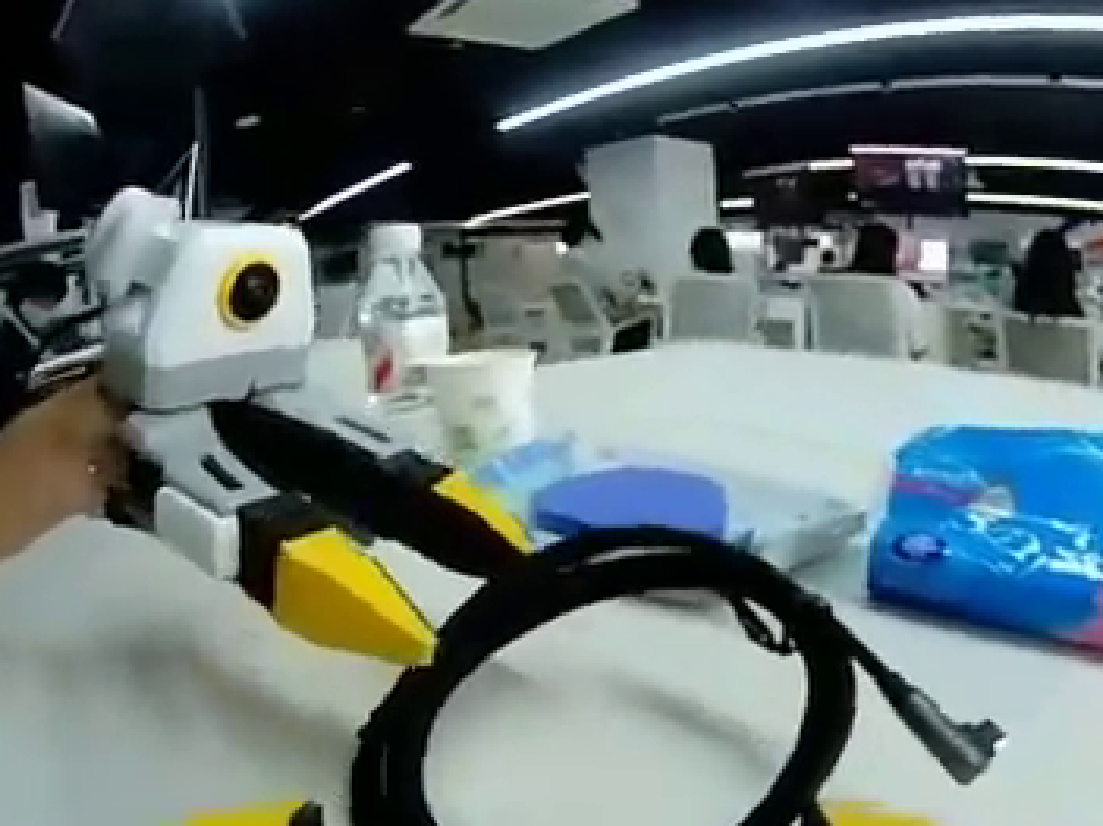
Operator: In a left-right mirrored copy of the photo, which side of the paper cup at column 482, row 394 is the blue soft packet at column 1022, row 529 on, left or right?
Robot: left
Operator: Rejecting the object shown higher in the frame, which of the paper cup or the blue soft packet at column 1022, row 529 would be chosen?
Robot: the blue soft packet
Operator: Which direction would be a mistaken instruction for sliding from the blue soft packet at column 1022, row 529 over to the paper cup in this image, left or right?
Robot: right
Operator: If the paper cup and the blue soft packet at column 1022, row 529 were slid sideways until both sat on one line of sight from the camera, which would be hidden behind the other, the paper cup or the blue soft packet at column 1022, row 529?
Robot: the paper cup
Operator: Applying a synthetic depth-of-field filter focused right near the lens, which would lose more detail, the blue soft packet at column 1022, row 529 or the paper cup?
Robot: the paper cup
